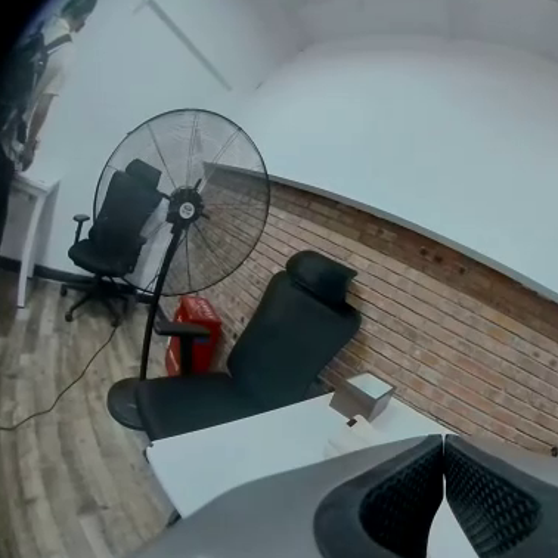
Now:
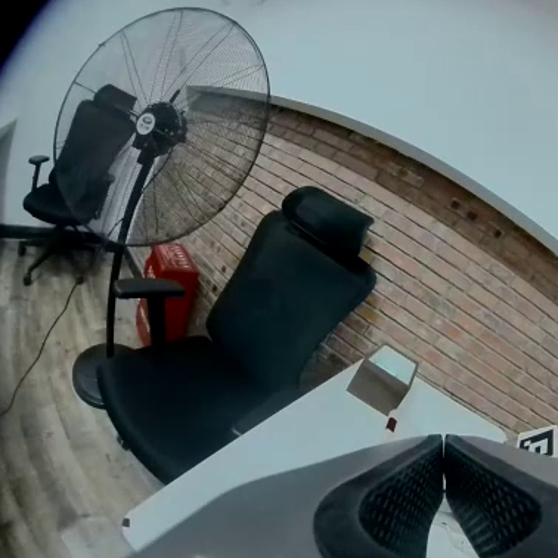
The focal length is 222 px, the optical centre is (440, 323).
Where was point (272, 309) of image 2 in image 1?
[279, 348]
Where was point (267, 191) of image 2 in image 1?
[275, 254]
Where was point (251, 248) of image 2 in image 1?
[263, 301]
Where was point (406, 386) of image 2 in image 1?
[375, 400]
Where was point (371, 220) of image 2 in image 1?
[355, 273]
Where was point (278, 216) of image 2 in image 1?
[284, 275]
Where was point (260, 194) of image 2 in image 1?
[270, 257]
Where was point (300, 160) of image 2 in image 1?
[300, 228]
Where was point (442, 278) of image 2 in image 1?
[417, 314]
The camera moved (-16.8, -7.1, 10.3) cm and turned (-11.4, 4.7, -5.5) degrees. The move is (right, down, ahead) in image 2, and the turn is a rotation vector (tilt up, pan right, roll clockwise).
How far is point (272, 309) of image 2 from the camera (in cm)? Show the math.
Same point in image 1: (279, 348)
Lens distortion: too large to triangulate
Depth: about 65.4 cm
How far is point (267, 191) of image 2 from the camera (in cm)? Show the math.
Same point in image 1: (275, 254)
Lens distortion: too large to triangulate
Depth: about 78.1 cm
